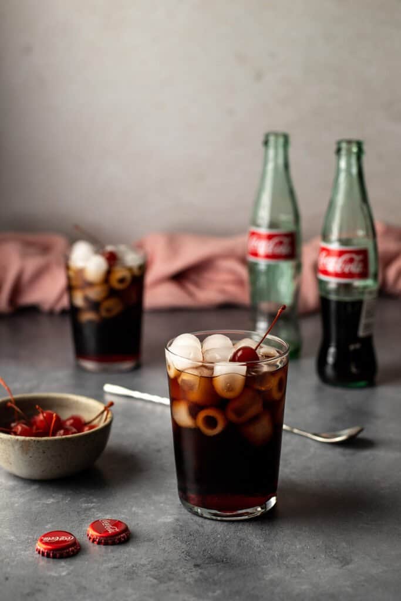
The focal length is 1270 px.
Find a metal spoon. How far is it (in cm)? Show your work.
Location: (289, 429)
Edge pixels: (103, 387), (357, 434)
Span in the image = sqrt((357 - 103)^2 + (434 - 387)^2) = 258 px
True span ≈ 23.9 cm
Depth = focal length * true span / span in the image = 1270 * 23.9 / 258 = 117.6 cm
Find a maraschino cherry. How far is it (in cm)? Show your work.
Location: (248, 350)
Edge pixels: (238, 362), (286, 307)
Span in the image = sqrt((286 - 238)^2 + (362 - 307)^2) = 73 px
True span ≈ 5.5 cm
Depth = focal length * true span / span in the image = 1270 * 5.5 / 73 = 95.7 cm
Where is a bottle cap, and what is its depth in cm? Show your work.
Location: (57, 544)
Edge pixels: (36, 544), (78, 544)
Span in the image = 78 - 36 = 42 px
True span ≈ 3.2 cm
Depth = focal length * true span / span in the image = 1270 * 3.2 / 42 = 96.8 cm
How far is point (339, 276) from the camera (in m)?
1.32
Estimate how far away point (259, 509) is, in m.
1.00
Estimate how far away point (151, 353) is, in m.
1.49
